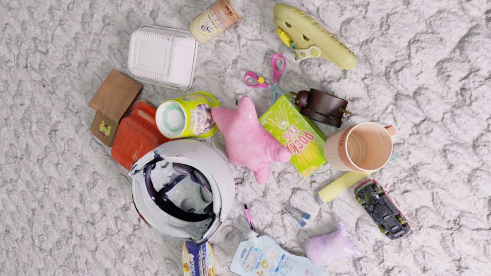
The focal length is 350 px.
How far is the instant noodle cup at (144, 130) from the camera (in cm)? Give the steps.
Edge pixels: (110, 152), (155, 120)
True size ≈ 13.6 cm
Size in pixels = √((155 - 110)² + (152 - 120)²) = 55 px
Distance = focal length · true size / size in pixels = 350 · 13.6 / 55 = 86.5 cm
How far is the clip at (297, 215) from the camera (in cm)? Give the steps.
Edge pixels: (286, 205), (305, 224)
True size ≈ 5.7 cm
Size in pixels = √((305 - 286)² + (224 - 205)²) = 27 px
Distance = focal length · true size / size in pixels = 350 · 5.7 / 27 = 73.9 cm
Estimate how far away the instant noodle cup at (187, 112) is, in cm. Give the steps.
Edge pixels: (158, 106), (220, 106)
True size ≈ 13.4 cm
Size in pixels = 220 - 158 = 62 px
Distance = focal length · true size / size in pixels = 350 · 13.4 / 62 = 75.6 cm
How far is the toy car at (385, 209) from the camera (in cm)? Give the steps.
Edge pixels: (361, 182), (402, 236)
True size ≈ 12.8 cm
Size in pixels = √((402 - 361)² + (236 - 182)²) = 68 px
Distance = focal length · true size / size in pixels = 350 · 12.8 / 68 = 65.9 cm
